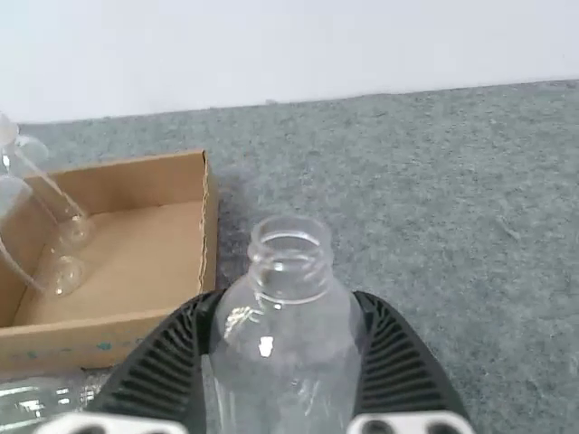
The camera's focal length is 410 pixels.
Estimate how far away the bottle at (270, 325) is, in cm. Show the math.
Physical size ≈ 4.1 cm
Edges: (212, 325), (364, 325)
Size in pixels = 364 − 212 = 152 px
Depth = focal length × physical size / size in pixels = 410 × 4.1 / 152 = 11.1 cm
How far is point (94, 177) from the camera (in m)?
0.358
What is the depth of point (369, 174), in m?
0.390
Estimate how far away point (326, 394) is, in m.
0.108
